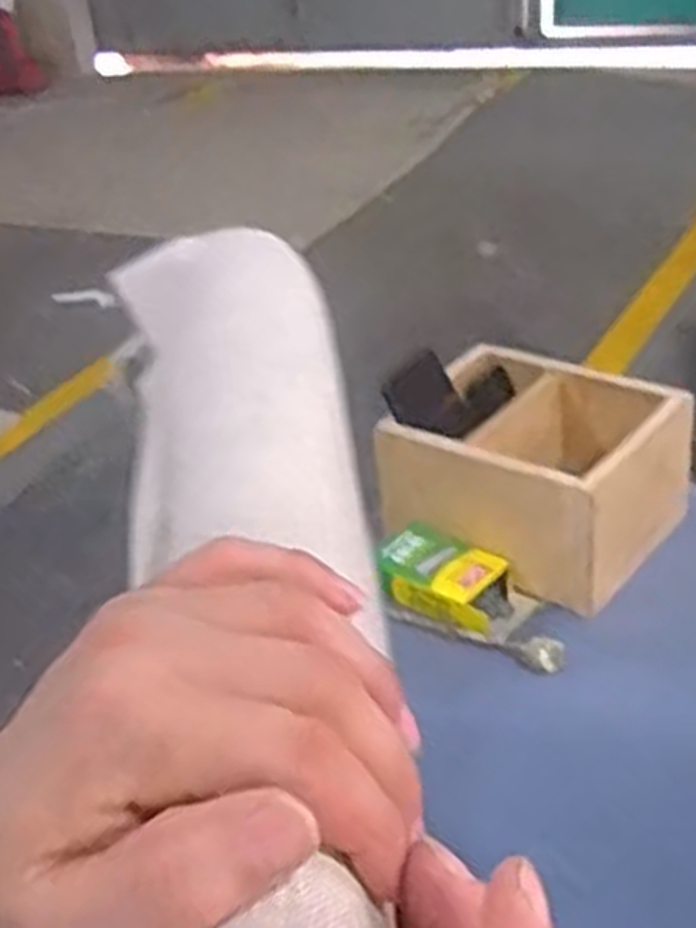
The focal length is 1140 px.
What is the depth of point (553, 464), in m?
1.016
